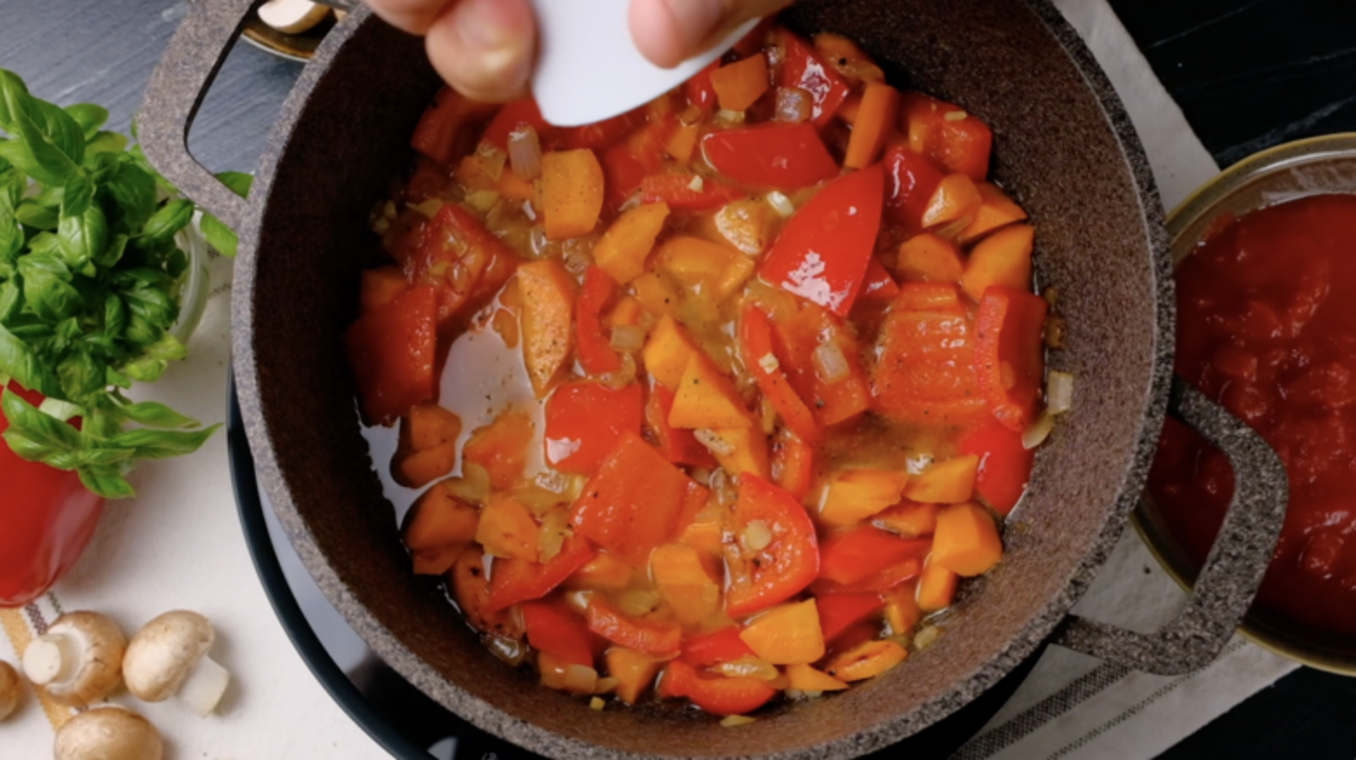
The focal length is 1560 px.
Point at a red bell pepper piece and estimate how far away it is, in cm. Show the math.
Location: (830, 242)
Opposite edges: (797, 294), (878, 164)
Span in pixels = √((878 - 797)² + (294 - 164)²) = 153 px
Physical span ≈ 5.2 cm
Distance from the camera = focal length × physical span / span in pixels = 1560 × 5.2 / 153 = 53.0 cm
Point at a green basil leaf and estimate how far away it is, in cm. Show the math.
Location: (162, 442)
Opposite edges: (106, 444), (219, 426)
Span in pixels = √((219 - 106)² + (444 - 426)²) = 114 px
Physical span ≈ 3.9 cm
Distance from the camera = focal length × physical span / span in pixels = 1560 × 3.9 / 114 = 53.4 cm
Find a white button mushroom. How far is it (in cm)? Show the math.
Location: (176, 661)
Opposite edges: (132, 637), (223, 693)
Span in pixels = √((223 - 132)² + (693 - 637)²) = 107 px
Physical span ≈ 3.8 cm
Distance from the camera = focal length × physical span / span in pixels = 1560 × 3.8 / 107 = 55.4 cm
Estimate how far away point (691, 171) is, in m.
0.542
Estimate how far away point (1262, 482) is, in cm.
46.1
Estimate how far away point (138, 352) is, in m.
0.534
